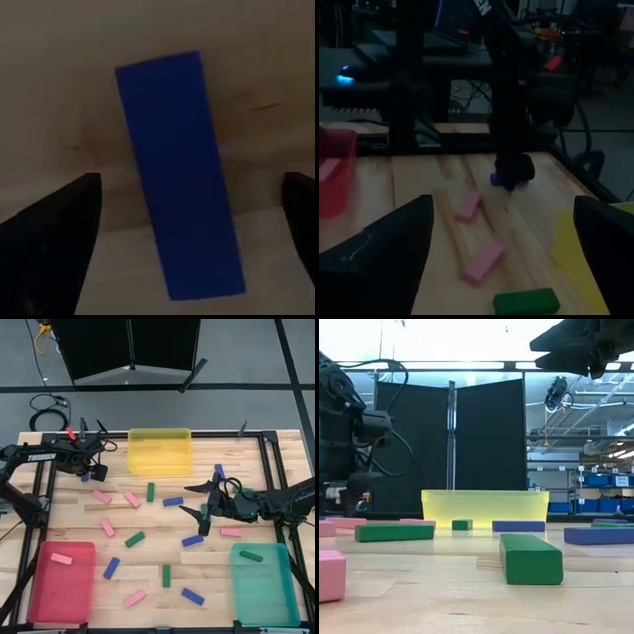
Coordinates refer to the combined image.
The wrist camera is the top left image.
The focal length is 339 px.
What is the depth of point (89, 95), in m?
0.120
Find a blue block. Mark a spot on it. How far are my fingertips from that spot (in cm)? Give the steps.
Where the fingertips would meet: pixel (193, 189), depth: about 11.0 cm
Blue block: pixel (178, 174), depth: about 10.7 cm
Ahead = object depth - fingertip depth = 10.7 - 11.0 = -0.3 cm
Right of the fingertips: about -0.5 cm
Down from the fingertips: about -0.5 cm
Straight-line distance = sqrt(ahead^2 + right^2 + down^2) = sqrt((-0.3)^2 + (-0.5)^2 + (-0.5)^2) = 0.8 cm
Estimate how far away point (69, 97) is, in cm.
12.1
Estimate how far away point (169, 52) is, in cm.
11.5
